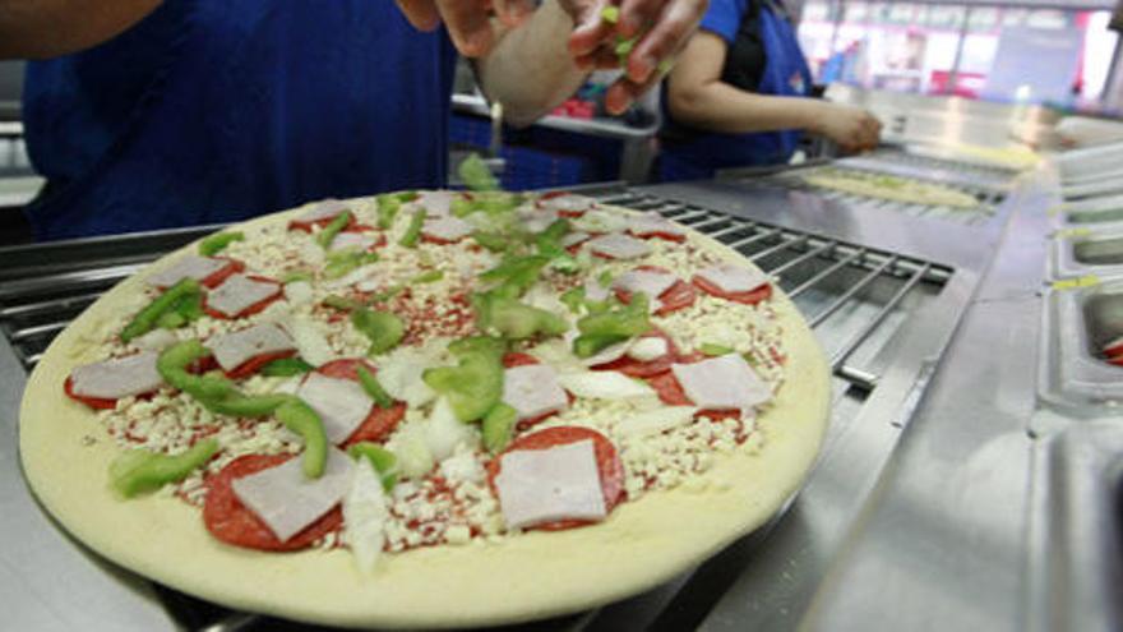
Depth of the pepperoni slice located at (x=245, y=520) from the viewer?
Answer: around 30.2 cm
If you measured from the camera, would the spot at (x=744, y=387) or the green bell pepper strip located at (x=157, y=467) be closer?
Answer: the green bell pepper strip located at (x=157, y=467)
What is the distance between the camera and the ham slice located at (x=295, y=493)?
Answer: around 30.7 cm
I'd like to know the distance between the green bell pepper strip located at (x=157, y=467) and the pepperoni slice located at (x=245, y=520).
Answer: around 4.8 cm
what depth is the spot at (x=93, y=391) at
Answer: around 35.9 cm
How far is the spot at (x=744, y=387) away from the ham slice located at (x=295, y=493)?
Answer: around 21.2 cm
How far away from the viewer does the spot at (x=571, y=521) sit?
Answer: around 30.9 cm
Please report the distance between the lens and the spot at (x=56, y=529).
Answer: around 30.5 cm
